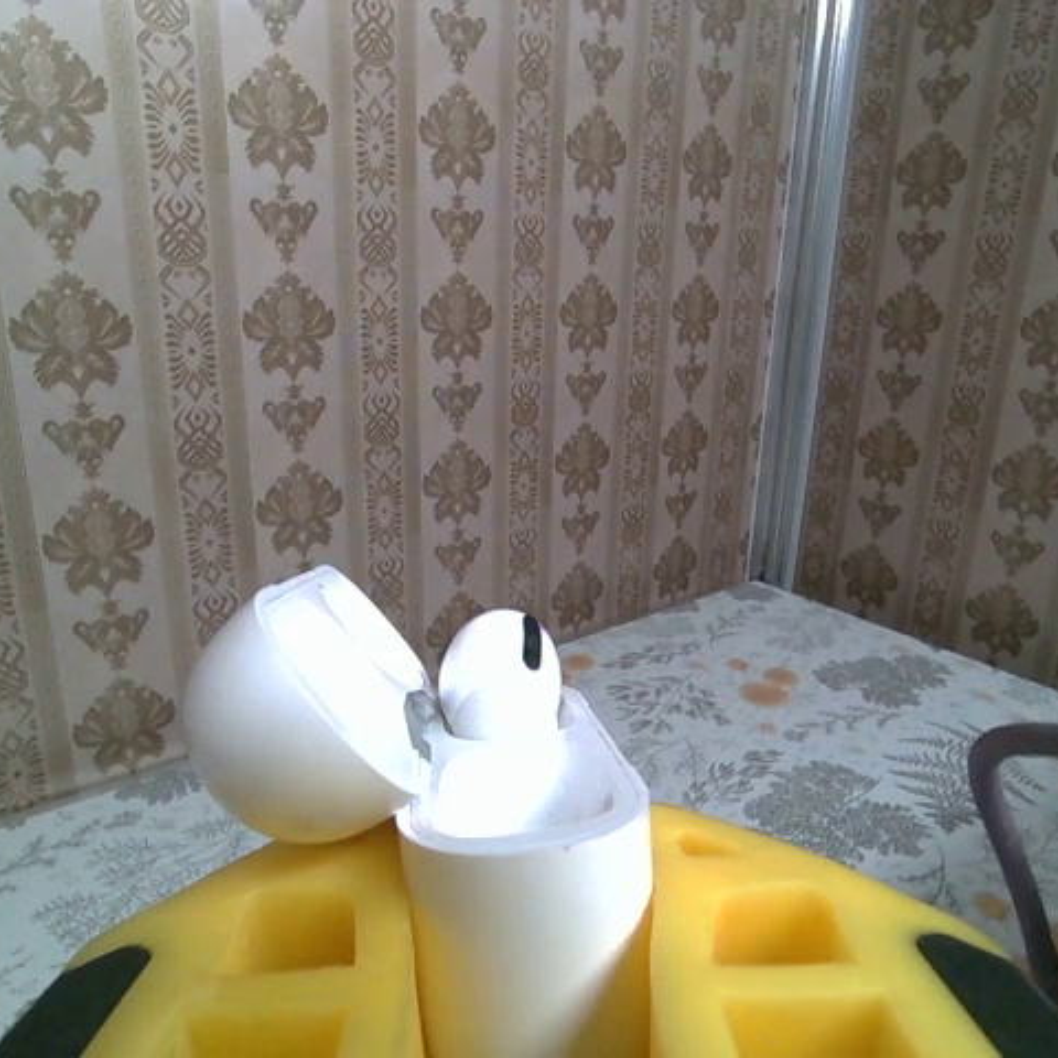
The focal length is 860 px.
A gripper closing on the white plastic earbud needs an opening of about 0.012 metres.
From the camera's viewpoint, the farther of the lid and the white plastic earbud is the white plastic earbud.
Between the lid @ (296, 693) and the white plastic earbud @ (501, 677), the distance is 0.025 metres.
